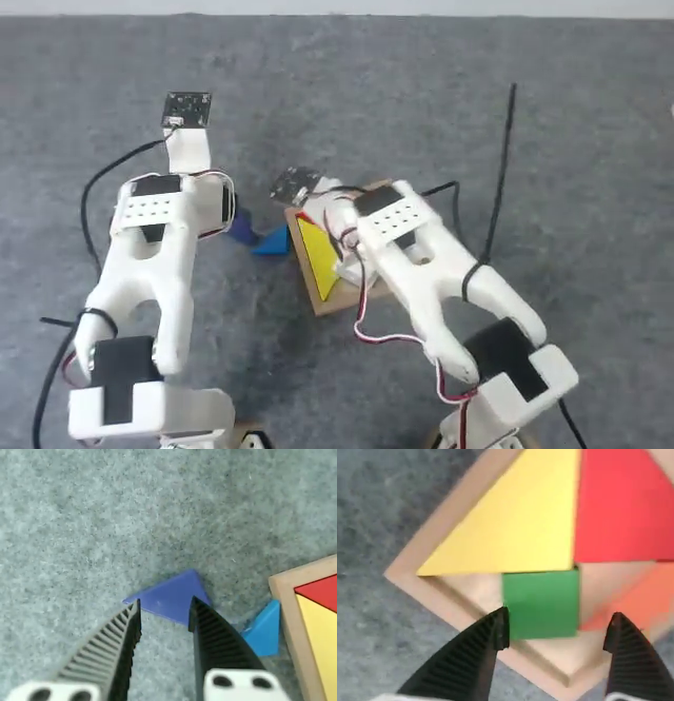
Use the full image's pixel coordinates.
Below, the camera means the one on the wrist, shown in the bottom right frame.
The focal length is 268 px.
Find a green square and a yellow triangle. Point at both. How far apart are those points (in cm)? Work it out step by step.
Green square: at (541, 604), depth ≈ 13.2 cm
Yellow triangle: at (515, 521), depth ≈ 11.7 cm
Difference across the image ≈ 4.0 cm
Depth difference = 13.2 - 11.7 = 1.5 cm
Total distance = √(difference across the image² + depth difference²) = √(4.0² + 1.5²) = 4.3 cm
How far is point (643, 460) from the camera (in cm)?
11.3
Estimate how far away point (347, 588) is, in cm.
13.2
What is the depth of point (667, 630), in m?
0.142
